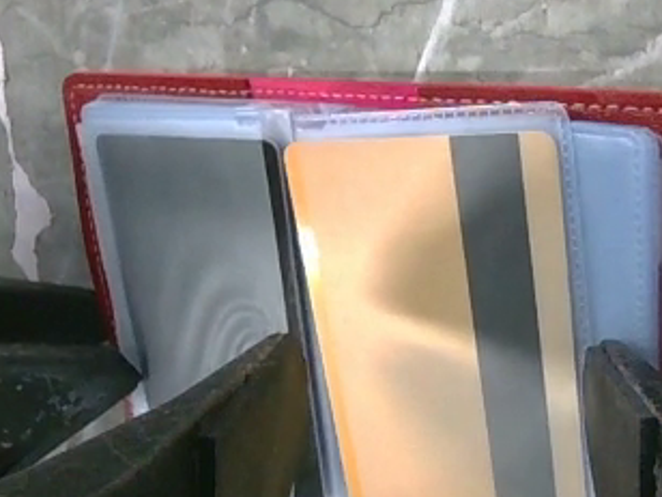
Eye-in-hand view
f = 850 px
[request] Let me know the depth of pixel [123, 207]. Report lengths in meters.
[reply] 0.204 m.
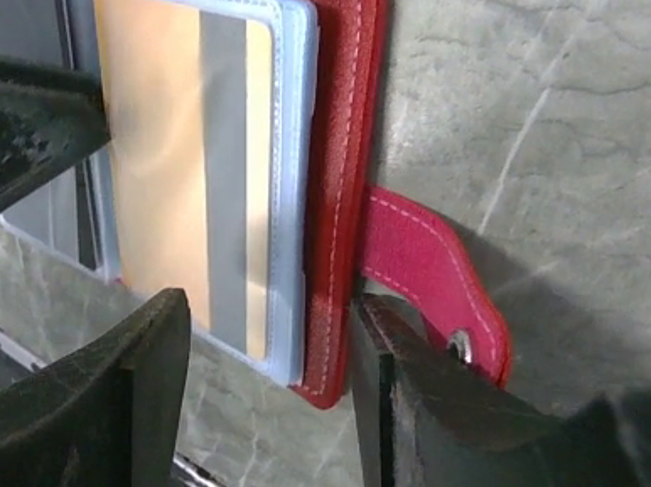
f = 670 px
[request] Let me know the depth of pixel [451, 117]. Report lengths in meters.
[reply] 0.122 m.
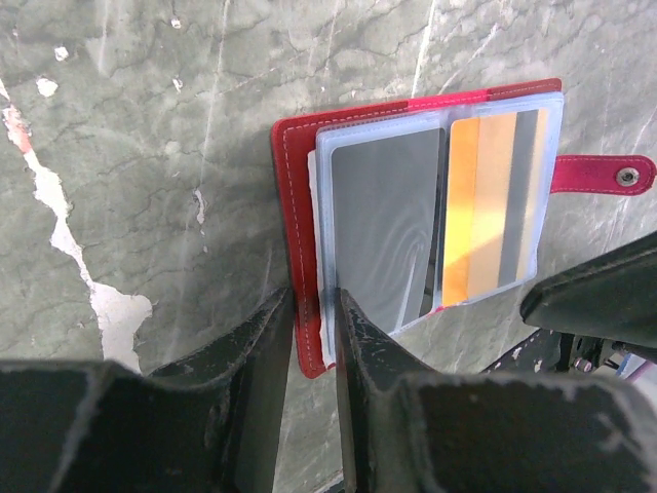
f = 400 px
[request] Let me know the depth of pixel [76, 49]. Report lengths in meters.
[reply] 0.096 m.
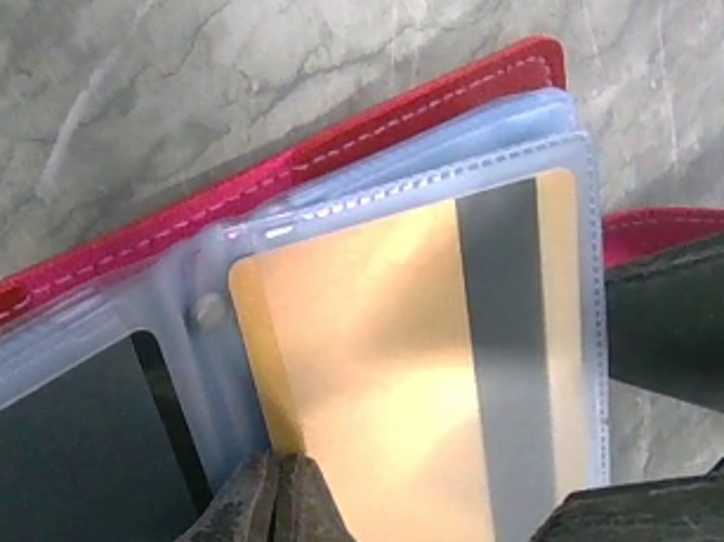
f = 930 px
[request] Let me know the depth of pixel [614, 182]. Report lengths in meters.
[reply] 0.194 m.
